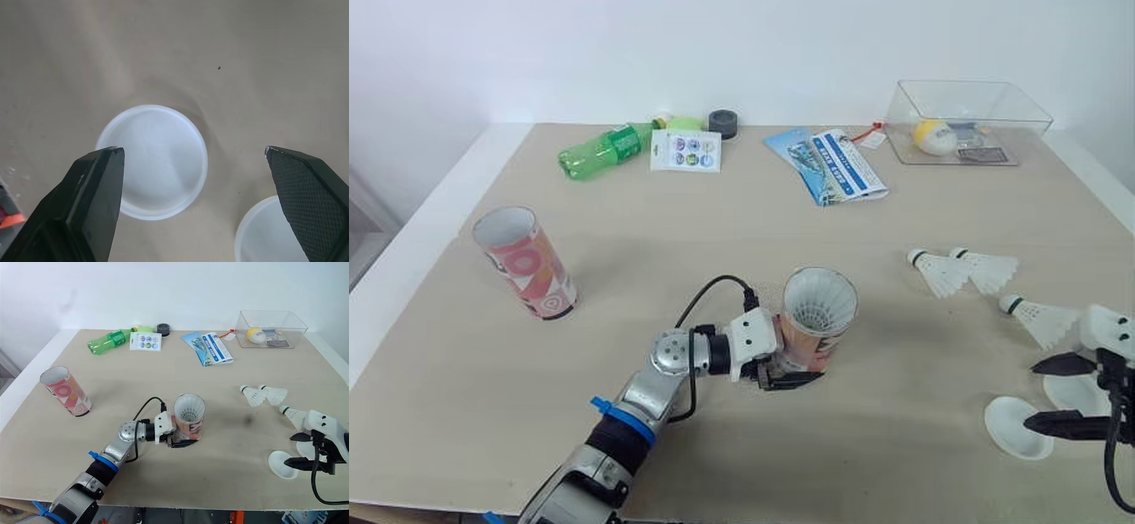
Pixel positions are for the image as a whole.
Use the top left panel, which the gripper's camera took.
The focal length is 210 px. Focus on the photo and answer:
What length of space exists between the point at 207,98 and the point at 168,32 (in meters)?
0.053

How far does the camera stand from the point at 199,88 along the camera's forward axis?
148 millimetres

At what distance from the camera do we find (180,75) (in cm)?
14.8

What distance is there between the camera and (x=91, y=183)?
0.212 feet

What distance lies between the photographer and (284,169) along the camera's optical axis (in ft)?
0.282

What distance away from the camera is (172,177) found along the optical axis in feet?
0.448

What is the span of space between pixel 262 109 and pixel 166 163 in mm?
77

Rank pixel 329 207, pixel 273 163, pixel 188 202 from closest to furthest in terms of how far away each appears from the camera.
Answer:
pixel 329 207 → pixel 273 163 → pixel 188 202

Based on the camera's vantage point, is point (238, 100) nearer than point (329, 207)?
No

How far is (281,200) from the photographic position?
0.091 meters

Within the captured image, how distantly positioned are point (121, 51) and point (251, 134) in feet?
0.350

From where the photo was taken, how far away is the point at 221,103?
0.483ft

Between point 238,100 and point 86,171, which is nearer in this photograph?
point 86,171

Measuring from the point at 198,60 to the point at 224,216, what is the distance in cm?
10.7

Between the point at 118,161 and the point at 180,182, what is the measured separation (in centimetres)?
5.9

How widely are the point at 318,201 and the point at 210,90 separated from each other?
3.87 inches

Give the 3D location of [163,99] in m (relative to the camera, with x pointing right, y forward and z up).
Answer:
(-0.009, 0.147, 0.022)

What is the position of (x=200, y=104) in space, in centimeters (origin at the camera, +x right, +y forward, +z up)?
(1.7, 14.7, 1.8)

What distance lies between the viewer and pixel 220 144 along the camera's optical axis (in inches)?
5.70

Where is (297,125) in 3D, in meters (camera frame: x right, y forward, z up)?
(0.085, 0.147, 0.004)

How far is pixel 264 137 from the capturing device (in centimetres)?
14.7

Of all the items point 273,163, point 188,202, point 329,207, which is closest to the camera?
point 329,207

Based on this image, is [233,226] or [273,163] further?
[233,226]
